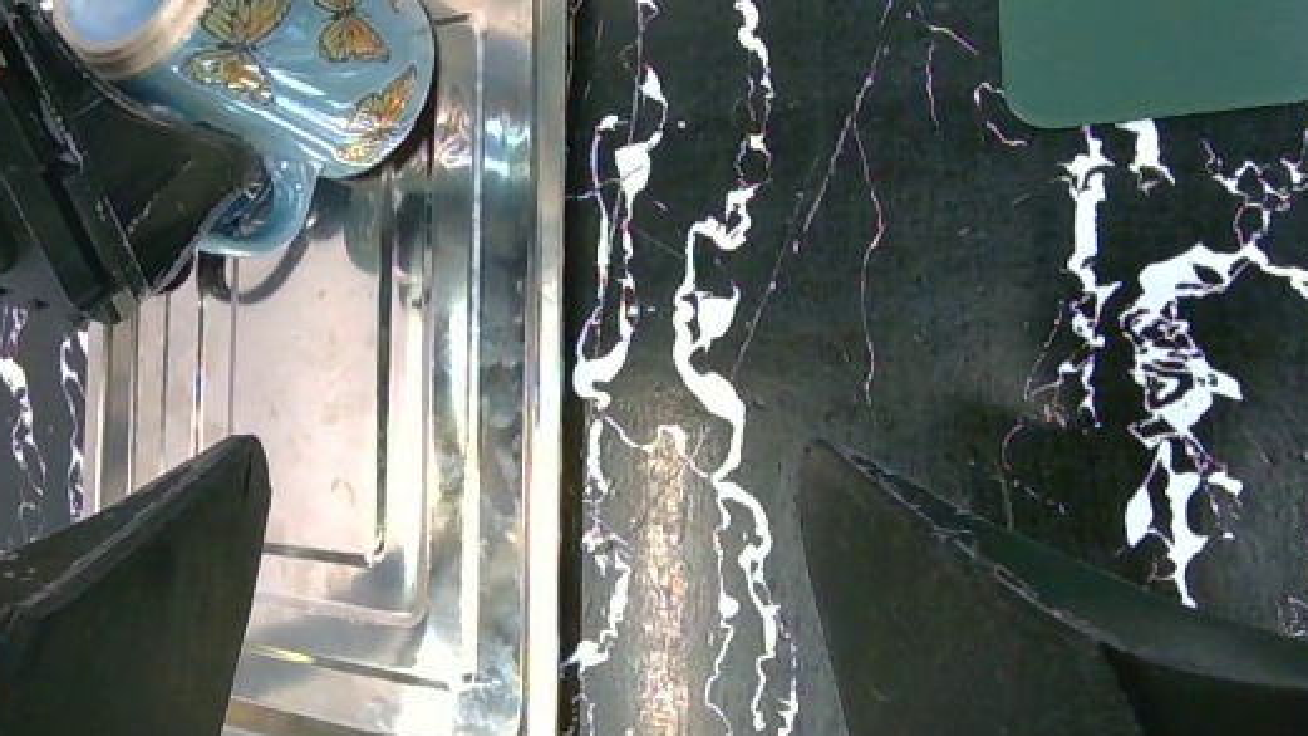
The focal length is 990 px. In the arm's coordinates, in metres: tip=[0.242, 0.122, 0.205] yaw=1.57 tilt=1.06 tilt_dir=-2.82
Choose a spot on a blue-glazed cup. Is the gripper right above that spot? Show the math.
Blue-glazed cup: pixel (212, 1)
Going straight down, the gripper lands at: (836, 446)
Error right in the picture ~ -0.154 m
Error up in the picture ~ 0.139 m
Picture right, in the arm's axes = (cos(yaw), sin(yaw)) = (cos(1.57), sin(1.57)) = (0.001, 1.000)
Picture up, in the arm's axes = (-sin(yaw), cos(yaw)) = (-1.000, 0.001)
Move = error right * picture right + error up * picture up = -0.154 * (0.001, 1.000) + 0.139 * (-1.000, 0.001) = (-0.139, -0.154) m
New position = tip + move = (0.242, 0.122) + (-0.139, -0.154) = (0.103, -0.032) m
Distance to move = sqrt((-0.139)**2 + (-0.154)**2) = 0.207 m
Lined up (within 0.02 m)? 0.207 >= 0.02, so no
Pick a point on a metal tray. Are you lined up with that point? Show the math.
Metal tray: pixel (385, 352)
Going straight down, the gripper lands at: (836, 446)
Error right in the picture ~ -0.178 m
Error up in the picture ~ 0.039 m
Picture right, in the arm's axes = (cos(yaw), sin(yaw)) = (cos(1.57), sin(1.57)) = (0.001, 1.000)
Picture up, in the arm's axes = (-sin(yaw), cos(yaw)) = (-1.000, 0.001)
Move = error right * picture right + error up * picture up = -0.178 * (0.001, 1.000) + 0.039 * (-1.000, 0.001) = (-0.039, -0.178) m
New position = tip + move = (0.242, 0.122) + (-0.039, -0.178) = (0.203, -0.056) m
Distance to move = sqrt((-0.039)**2 + (-0.178)**2) = 0.182 m
Lined up (within 0.02 m)? 0.182 >= 0.02, so no
